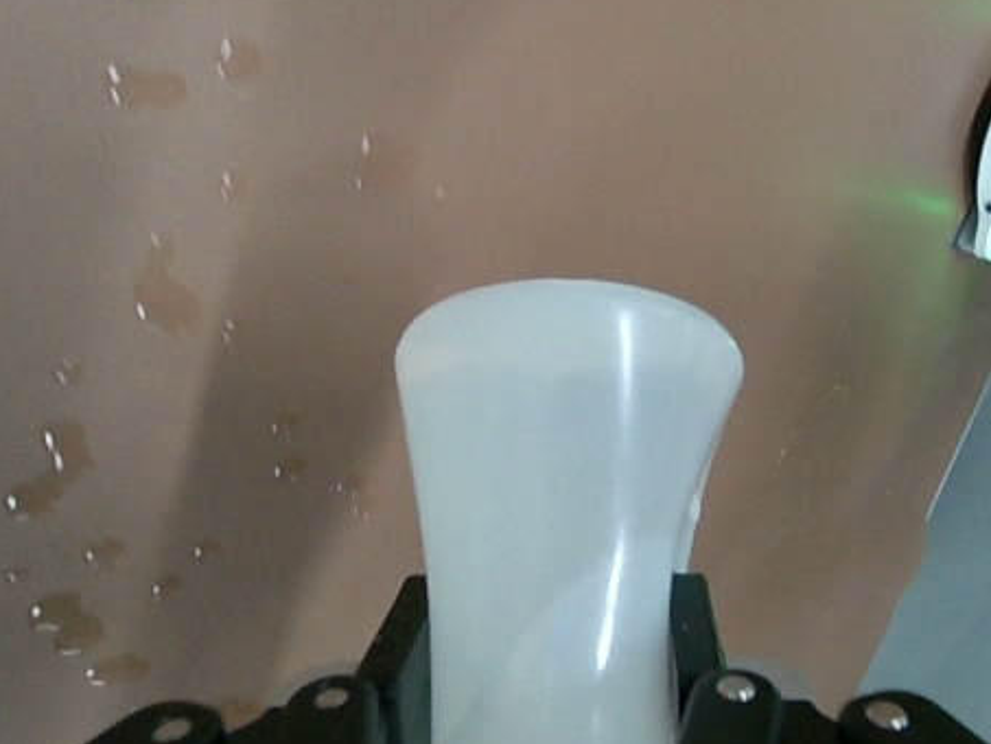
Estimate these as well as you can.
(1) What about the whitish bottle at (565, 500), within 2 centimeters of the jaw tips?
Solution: no
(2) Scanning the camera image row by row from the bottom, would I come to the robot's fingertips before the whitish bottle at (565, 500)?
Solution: yes
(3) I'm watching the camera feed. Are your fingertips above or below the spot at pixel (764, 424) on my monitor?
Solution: below
